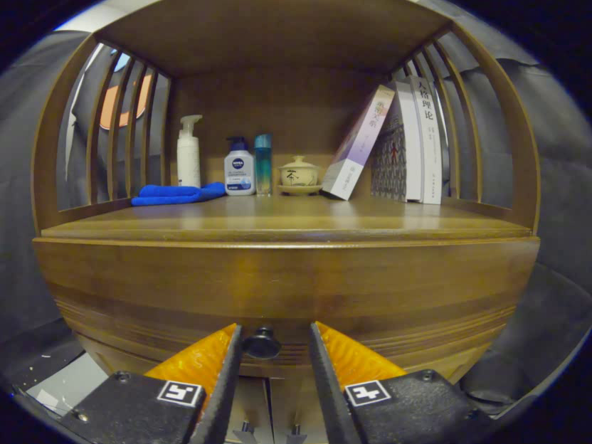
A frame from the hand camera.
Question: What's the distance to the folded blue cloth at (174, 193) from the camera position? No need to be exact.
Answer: about 338 millimeters

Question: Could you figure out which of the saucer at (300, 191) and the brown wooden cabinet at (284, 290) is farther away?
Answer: the saucer

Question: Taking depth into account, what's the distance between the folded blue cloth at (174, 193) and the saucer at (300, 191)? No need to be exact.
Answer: about 218 millimeters

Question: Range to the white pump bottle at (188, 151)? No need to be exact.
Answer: about 397 millimeters

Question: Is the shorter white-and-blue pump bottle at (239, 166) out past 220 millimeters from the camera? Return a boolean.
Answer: true

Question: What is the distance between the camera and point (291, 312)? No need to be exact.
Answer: about 137 millimeters

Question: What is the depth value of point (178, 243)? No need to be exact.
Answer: about 132 millimeters

